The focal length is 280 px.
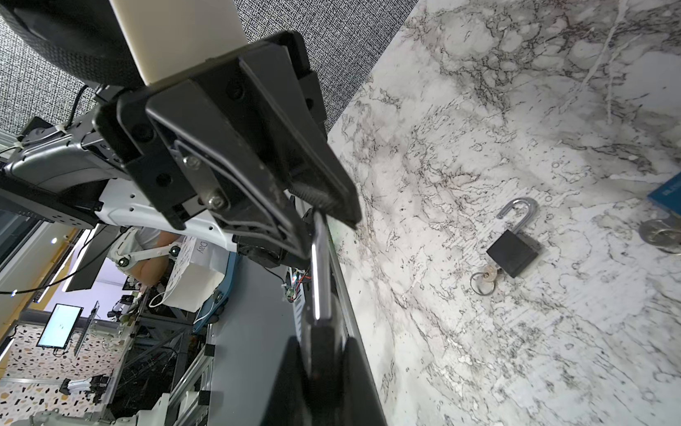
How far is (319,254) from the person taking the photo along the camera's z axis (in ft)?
0.28

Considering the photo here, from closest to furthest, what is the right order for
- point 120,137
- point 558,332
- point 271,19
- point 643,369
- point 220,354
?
point 120,137, point 643,369, point 558,332, point 271,19, point 220,354

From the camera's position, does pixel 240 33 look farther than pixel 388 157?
No

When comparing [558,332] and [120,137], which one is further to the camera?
[558,332]

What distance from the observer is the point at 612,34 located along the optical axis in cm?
25.5

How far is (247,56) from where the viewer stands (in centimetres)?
10.7

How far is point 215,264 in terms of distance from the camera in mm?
838

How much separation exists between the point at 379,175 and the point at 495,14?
0.846 feet

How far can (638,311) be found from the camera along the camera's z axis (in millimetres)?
194

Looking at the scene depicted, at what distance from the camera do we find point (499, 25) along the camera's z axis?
1.179 ft

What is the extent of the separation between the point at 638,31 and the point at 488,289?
24.5 cm

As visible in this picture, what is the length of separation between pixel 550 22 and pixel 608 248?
242 millimetres

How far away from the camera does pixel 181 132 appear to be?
9.2cm

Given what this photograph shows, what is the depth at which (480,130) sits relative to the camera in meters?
0.33

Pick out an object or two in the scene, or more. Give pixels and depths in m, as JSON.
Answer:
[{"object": "small padlock", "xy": [320, 370], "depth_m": 0.076}, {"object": "black padlock", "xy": [513, 253], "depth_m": 0.251}]

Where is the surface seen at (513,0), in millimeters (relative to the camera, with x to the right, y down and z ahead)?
(225, -260, 355)

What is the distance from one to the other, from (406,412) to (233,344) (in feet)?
1.67

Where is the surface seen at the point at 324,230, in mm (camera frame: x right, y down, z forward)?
(-5, 5, 88)
